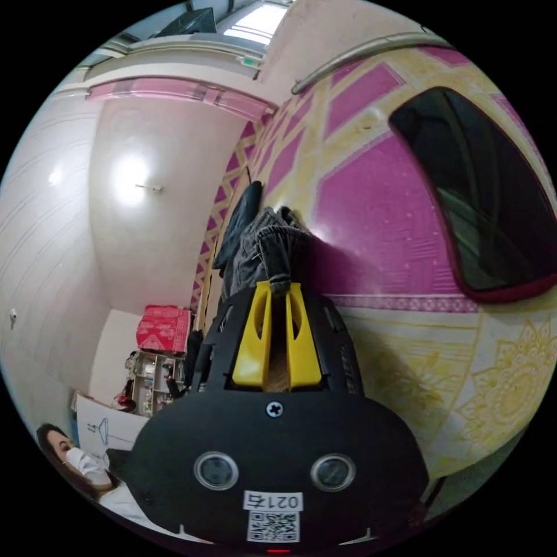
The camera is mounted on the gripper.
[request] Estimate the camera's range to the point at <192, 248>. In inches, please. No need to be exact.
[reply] 86
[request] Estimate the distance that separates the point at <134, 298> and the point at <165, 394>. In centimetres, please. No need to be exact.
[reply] 197
